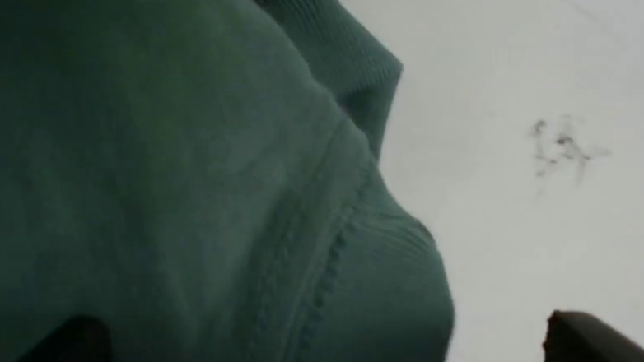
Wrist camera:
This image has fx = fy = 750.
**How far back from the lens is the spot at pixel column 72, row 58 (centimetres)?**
approx. 11.7 centimetres

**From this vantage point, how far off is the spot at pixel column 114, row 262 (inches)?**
approx. 4.6 inches

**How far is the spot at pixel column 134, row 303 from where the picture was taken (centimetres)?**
approx. 11.5 centimetres

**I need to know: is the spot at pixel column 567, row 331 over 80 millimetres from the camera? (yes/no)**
yes

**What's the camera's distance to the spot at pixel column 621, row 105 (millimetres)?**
approx. 156 millimetres

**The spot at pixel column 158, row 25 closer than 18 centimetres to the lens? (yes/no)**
yes

